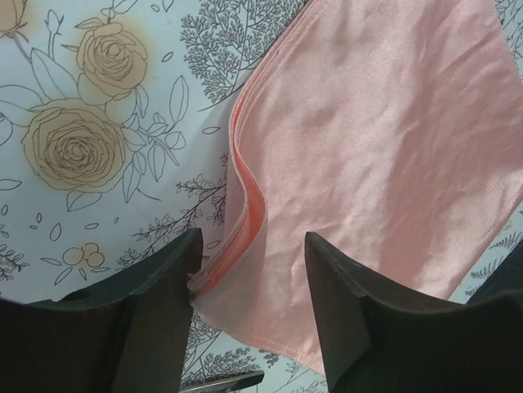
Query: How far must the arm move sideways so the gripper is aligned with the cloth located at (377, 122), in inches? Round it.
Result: right: 3in
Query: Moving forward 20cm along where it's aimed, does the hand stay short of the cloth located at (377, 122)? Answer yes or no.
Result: no
